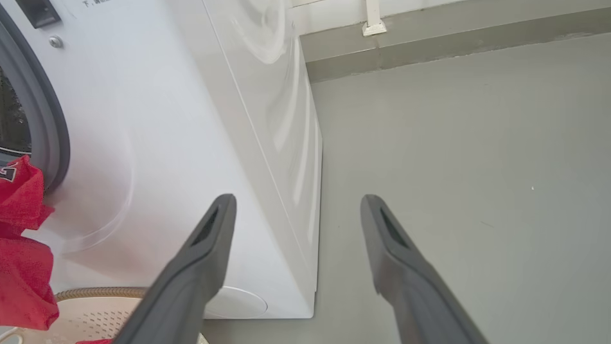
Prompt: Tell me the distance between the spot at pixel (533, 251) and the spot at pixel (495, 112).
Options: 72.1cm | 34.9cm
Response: 34.9cm

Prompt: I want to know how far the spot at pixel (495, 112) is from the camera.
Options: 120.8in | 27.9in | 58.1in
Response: 27.9in

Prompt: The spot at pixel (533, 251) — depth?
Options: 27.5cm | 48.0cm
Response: 48.0cm

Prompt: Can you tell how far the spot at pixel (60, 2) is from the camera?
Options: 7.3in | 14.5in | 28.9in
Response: 7.3in

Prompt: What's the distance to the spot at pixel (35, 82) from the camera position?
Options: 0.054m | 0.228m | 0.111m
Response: 0.228m

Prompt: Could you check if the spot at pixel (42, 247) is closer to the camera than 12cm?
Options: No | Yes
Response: No

